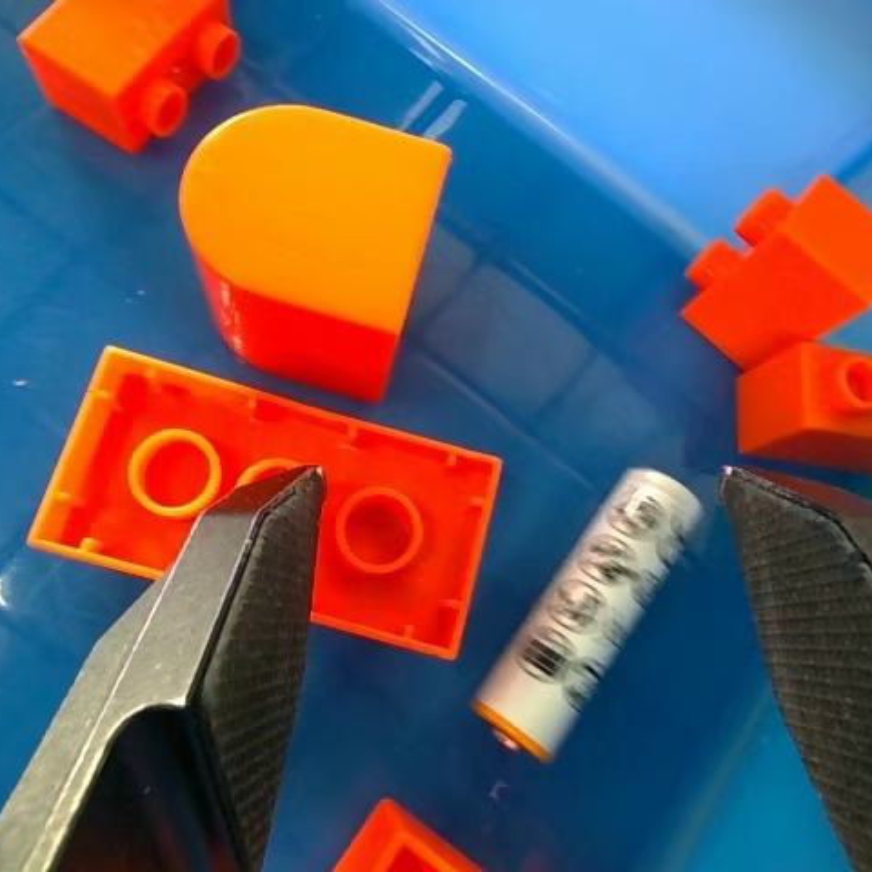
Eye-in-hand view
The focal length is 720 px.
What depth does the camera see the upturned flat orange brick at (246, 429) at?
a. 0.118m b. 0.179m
a. 0.118m
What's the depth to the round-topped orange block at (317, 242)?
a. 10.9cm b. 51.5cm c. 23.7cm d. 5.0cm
a. 10.9cm
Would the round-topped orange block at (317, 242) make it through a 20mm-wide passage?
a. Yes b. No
b. No
